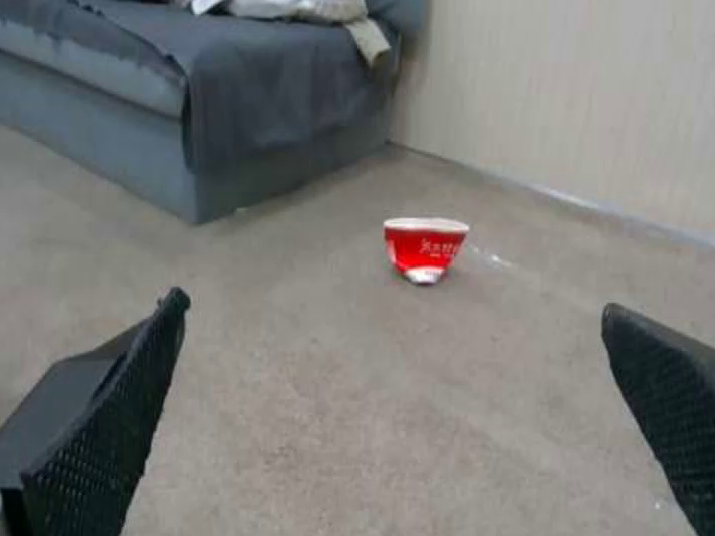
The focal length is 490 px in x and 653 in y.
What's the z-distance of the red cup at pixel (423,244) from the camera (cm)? 90.2
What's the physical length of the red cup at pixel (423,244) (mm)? 131
